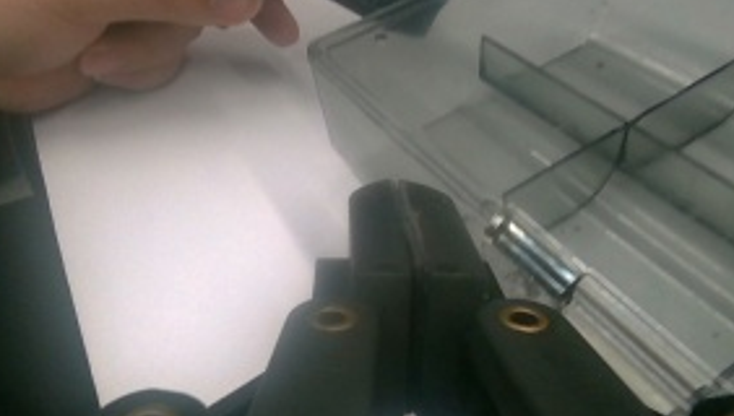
So how far away from us is the small metal hinge pin at (529, 253) in this picture?
93 millimeters
depth of the point at (381, 230)
92 millimeters
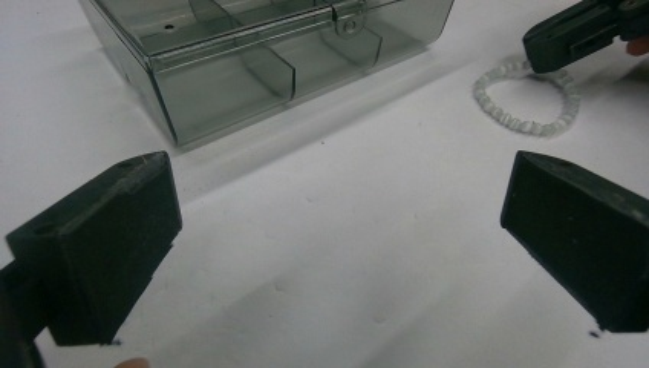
So how far away from us is the compartment box at (253, 62) in this picture?
141 millimeters
depth of the point at (118, 36)
130 millimeters
